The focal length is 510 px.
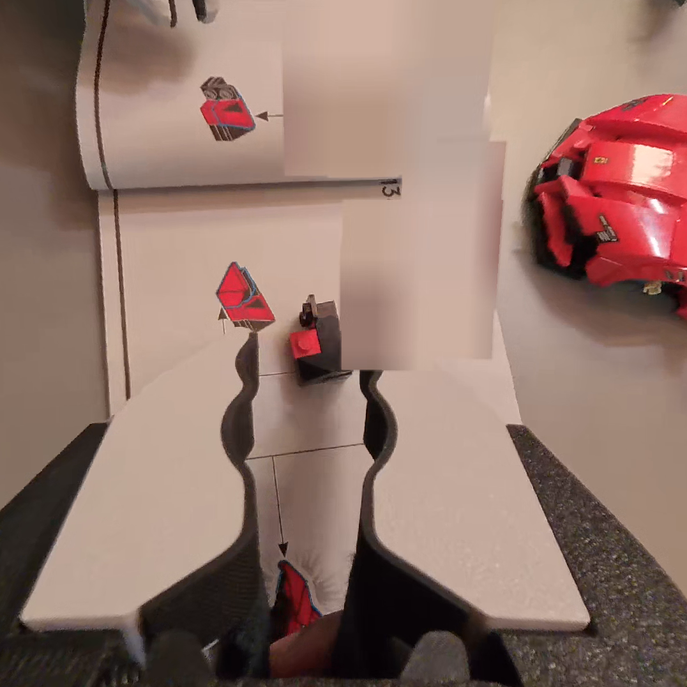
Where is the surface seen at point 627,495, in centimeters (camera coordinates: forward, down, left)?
(16.8, 5.0, -9.0)

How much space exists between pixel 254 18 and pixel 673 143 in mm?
146

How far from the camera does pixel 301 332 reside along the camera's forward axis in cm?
15.6

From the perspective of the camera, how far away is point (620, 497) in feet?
0.550

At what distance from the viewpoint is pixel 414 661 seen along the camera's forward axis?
0.187 ft

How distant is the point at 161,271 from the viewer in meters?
0.162

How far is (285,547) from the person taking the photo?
14.5 centimetres

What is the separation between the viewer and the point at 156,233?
0.165 meters

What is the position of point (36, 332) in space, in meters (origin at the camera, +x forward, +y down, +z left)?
(0.151, -0.003, 0.094)

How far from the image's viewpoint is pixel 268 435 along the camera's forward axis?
0.503ft

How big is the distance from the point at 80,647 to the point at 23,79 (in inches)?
7.49

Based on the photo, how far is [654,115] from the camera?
0.596 ft

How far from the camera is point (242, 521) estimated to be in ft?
0.239

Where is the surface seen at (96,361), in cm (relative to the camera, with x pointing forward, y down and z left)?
(15.2, 0.6, 7.6)
